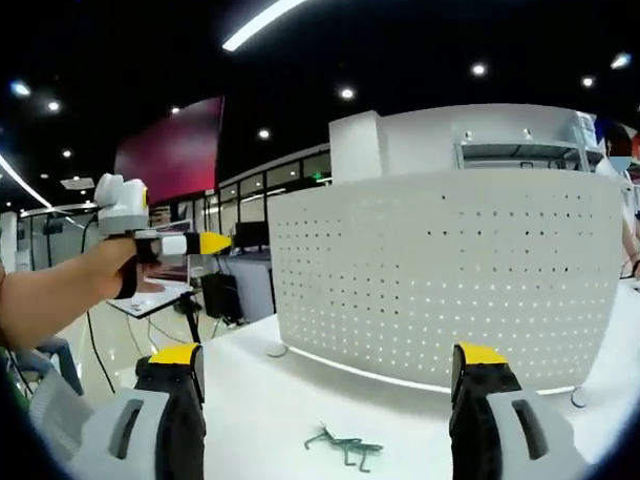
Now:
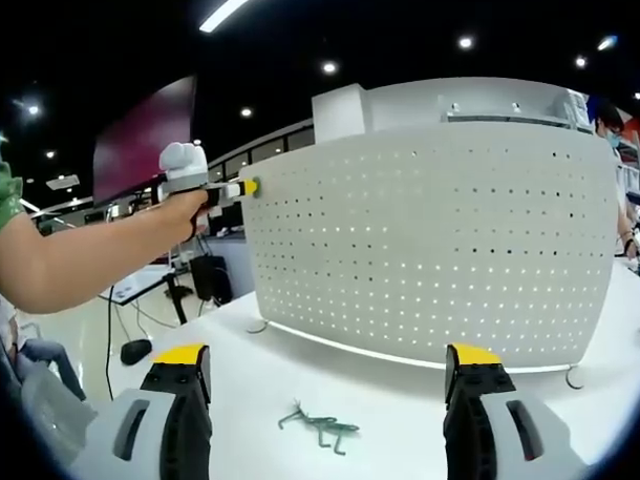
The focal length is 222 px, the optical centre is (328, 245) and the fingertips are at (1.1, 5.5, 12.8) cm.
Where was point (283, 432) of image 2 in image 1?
[309, 452]
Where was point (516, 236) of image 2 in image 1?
[521, 272]
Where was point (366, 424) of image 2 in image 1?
[390, 444]
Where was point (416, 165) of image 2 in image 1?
[427, 207]
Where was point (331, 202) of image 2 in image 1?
[348, 238]
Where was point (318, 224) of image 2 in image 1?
[336, 257]
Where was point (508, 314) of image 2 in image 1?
[518, 343]
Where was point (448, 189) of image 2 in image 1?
[458, 229]
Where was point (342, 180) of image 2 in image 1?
[358, 217]
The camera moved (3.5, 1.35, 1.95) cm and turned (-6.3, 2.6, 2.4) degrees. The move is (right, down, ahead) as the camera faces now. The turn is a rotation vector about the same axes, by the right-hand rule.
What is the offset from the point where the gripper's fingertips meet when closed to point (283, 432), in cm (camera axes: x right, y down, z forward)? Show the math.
In image 1: (309, 452)
Lens distortion: too large to triangulate
Depth by eye ≈ 21.0 cm
Right of the camera ≈ -5.8 cm
Down from the camera ≈ 24.6 cm
From the fingertips = (right, down, depth) − fingertips = (-5.8, 24.6, 21.0) − (1.1, 5.5, 12.8) = (-6.9, 19.1, 8.2) cm
Between the fingers? no
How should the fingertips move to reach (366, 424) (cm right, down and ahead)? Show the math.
In image 1: (390, 444)
Lens distortion: too large to triangulate
Depth by eye ≈ 21.7 cm
Right of the camera ≈ 5.0 cm
Down from the camera ≈ 23.4 cm
From the fingertips = (right, down, depth) − fingertips = (5.0, 23.4, 21.7) − (1.1, 5.5, 12.8) = (3.9, 17.9, 8.9) cm
Between the fingers? no
